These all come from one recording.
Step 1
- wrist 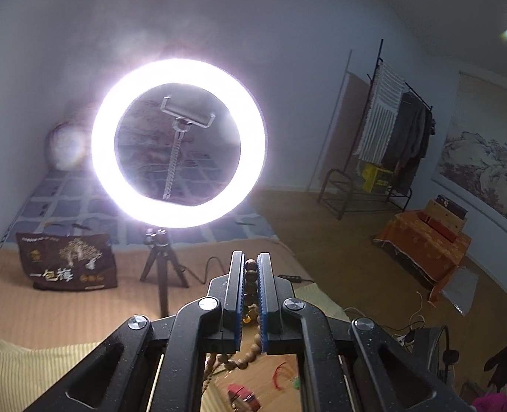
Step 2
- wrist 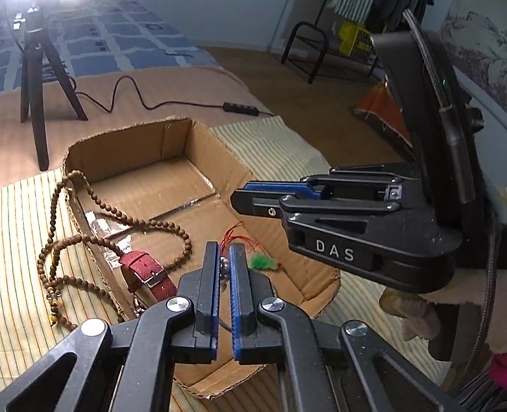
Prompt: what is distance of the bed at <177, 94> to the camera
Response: roughly 1.5 feet

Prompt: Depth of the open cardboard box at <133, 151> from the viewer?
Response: roughly 0.9 feet

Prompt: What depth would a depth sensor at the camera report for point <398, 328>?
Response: roughly 1.0 feet

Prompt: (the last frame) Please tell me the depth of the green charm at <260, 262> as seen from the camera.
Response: roughly 0.9 feet

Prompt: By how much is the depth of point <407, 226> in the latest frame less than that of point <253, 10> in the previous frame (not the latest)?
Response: 3.7 feet

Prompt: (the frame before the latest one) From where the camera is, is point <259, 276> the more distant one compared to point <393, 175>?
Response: no

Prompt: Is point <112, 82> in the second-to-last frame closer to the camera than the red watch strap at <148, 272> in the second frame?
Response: no

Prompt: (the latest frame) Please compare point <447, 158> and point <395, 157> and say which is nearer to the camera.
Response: point <447, 158>

